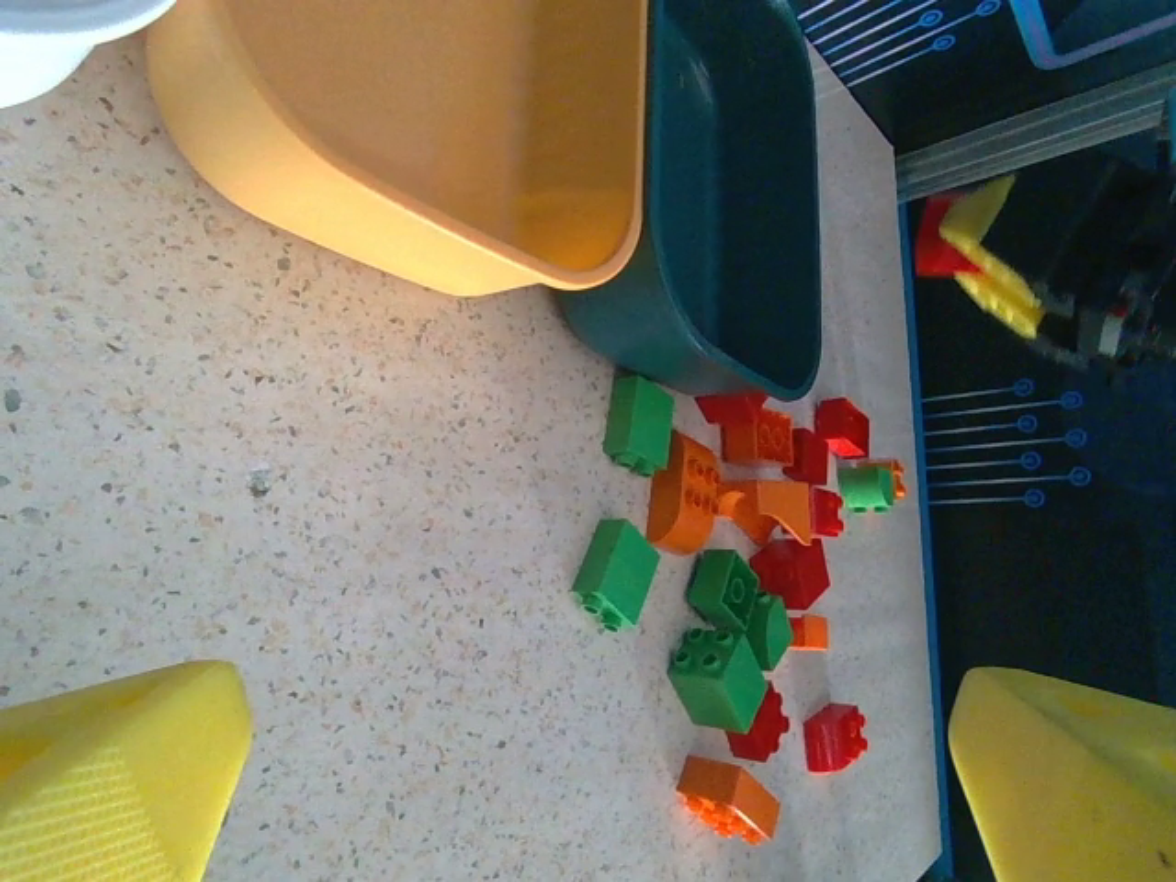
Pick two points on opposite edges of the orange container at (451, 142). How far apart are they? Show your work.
True size ≈ 15.6 cm
Opposite edges: (179, 147), (642, 147)
Size in pixels = 642 - 179 = 463 px
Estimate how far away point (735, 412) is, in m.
0.404
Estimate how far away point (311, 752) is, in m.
0.219
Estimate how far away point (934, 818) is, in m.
0.639
